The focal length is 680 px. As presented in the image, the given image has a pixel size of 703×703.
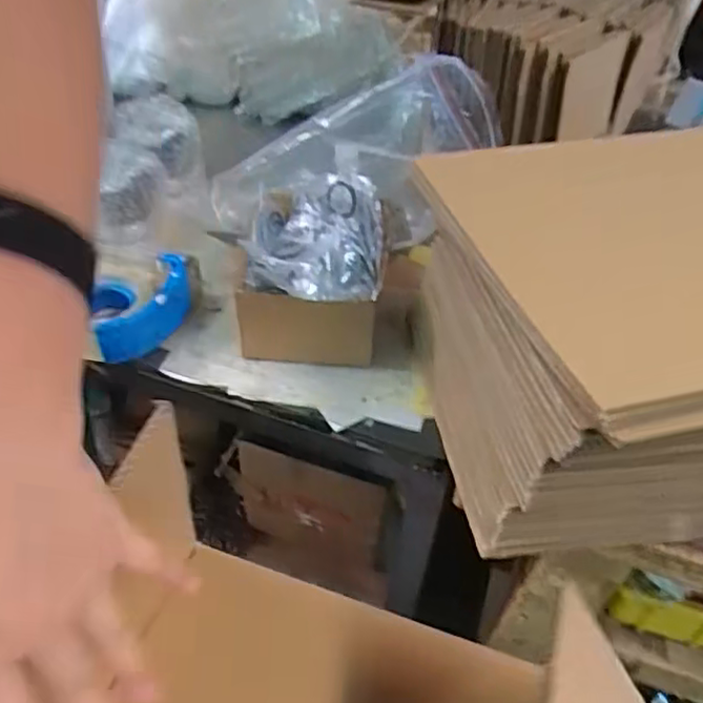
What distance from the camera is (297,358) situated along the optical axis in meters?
0.751

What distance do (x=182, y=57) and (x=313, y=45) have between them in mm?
214

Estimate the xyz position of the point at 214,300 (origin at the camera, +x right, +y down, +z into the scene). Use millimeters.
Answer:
(-172, -60, 855)

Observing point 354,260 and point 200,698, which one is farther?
point 354,260

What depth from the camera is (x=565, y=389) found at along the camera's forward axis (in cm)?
47.8

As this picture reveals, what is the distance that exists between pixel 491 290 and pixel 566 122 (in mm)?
432

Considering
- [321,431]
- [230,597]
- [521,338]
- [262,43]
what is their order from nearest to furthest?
1. [230,597]
2. [521,338]
3. [321,431]
4. [262,43]

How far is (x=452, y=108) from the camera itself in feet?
2.686

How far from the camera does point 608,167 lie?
69.4 cm

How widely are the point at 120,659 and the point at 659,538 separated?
509 mm

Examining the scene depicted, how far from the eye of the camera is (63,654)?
24.4 cm

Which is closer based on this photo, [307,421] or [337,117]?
[307,421]

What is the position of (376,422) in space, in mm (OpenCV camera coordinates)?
(24, 77, 707)

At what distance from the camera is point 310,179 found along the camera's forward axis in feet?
2.878

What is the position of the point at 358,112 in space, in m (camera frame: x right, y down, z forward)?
(0.005, -0.255, 0.785)

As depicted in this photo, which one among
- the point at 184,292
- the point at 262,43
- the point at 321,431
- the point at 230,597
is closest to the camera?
the point at 230,597

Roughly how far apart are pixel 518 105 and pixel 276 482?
1.901 feet

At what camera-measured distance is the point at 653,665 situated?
0.747 m

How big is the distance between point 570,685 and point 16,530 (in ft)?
1.000

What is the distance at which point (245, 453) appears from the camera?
94.5 cm

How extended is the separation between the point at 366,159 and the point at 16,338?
2.483 ft

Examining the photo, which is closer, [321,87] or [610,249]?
[610,249]

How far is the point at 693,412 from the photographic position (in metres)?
0.468
